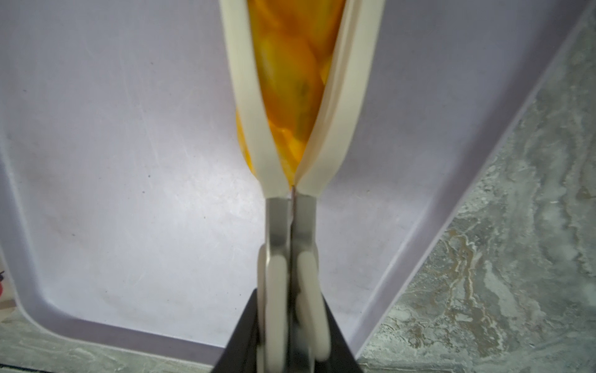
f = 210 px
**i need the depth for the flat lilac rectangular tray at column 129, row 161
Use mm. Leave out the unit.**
123

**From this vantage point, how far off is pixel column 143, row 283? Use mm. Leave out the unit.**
162

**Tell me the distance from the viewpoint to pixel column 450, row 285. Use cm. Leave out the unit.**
16

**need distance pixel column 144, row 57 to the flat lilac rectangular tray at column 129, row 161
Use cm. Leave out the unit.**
6

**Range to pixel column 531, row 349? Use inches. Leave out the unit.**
7

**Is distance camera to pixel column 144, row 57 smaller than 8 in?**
yes

